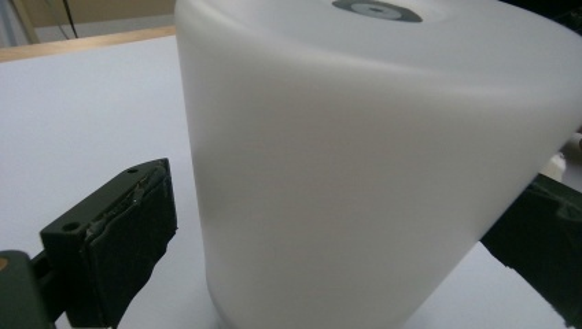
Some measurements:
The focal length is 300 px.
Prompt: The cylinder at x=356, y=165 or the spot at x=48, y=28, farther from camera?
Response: The more distant is the spot at x=48, y=28.

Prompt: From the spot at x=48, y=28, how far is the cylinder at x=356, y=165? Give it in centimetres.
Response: It comes to 165.6 centimetres.

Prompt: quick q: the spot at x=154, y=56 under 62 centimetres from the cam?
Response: Yes.

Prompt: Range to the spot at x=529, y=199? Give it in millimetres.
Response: Its depth is about 71 millimetres.

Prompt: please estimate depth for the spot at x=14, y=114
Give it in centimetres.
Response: 21.6 centimetres.

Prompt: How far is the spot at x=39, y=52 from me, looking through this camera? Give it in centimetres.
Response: 32.3 centimetres, roughly.

